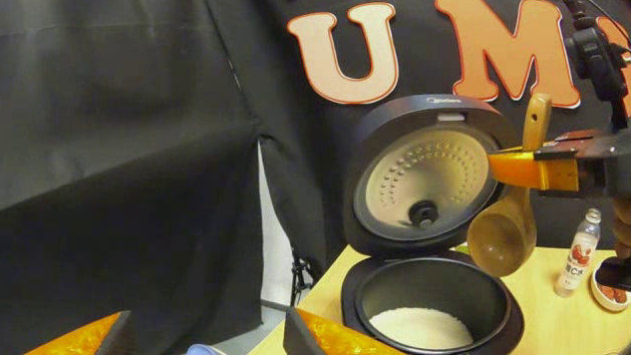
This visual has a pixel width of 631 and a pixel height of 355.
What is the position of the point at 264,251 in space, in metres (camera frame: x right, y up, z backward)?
(-0.198, -0.346, -1.265)

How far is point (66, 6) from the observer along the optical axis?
45.6 centimetres

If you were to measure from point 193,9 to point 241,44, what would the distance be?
21.5cm

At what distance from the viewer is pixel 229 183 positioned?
0.955m

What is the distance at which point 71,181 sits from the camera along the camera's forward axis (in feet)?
1.504

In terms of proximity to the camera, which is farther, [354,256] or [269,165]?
[269,165]

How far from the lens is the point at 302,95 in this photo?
98.3cm

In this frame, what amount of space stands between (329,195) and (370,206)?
0.689m

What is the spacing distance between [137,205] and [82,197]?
14.5 cm

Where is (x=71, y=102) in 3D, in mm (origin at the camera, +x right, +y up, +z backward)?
(-466, 180, -473)

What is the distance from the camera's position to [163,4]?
0.750 metres

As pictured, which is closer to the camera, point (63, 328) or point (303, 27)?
point (63, 328)

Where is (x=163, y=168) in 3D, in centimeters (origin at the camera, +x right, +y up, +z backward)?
(-35.2, 2.7, -68.3)

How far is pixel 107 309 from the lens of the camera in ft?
1.816

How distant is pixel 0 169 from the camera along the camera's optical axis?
0.332 metres

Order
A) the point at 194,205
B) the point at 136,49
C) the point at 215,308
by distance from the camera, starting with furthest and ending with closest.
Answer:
the point at 215,308 > the point at 194,205 > the point at 136,49

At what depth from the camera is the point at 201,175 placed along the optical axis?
81.6 centimetres

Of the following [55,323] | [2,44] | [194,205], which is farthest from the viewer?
[194,205]

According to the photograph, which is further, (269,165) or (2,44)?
(269,165)

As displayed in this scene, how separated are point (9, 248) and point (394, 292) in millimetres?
659

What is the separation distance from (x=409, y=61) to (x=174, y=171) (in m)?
0.681

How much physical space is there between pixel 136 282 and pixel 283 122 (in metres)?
0.717

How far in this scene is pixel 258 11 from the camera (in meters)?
0.928
